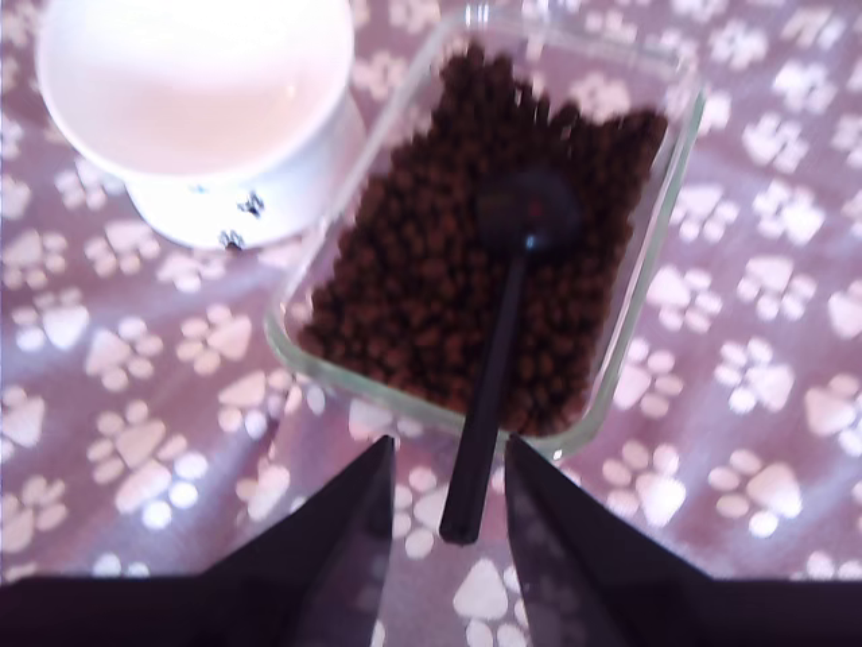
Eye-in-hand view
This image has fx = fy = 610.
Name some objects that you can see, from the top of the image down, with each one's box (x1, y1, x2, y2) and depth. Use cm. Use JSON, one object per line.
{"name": "white pet bowl", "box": [36, 0, 364, 248], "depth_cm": 26.9}
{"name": "rectangular glass container", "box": [265, 4, 704, 460], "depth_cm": 34.1}
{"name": "brown pet kibble", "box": [299, 43, 668, 435], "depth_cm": 22.3}
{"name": "black spoon", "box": [439, 168, 582, 545], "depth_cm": 22.8}

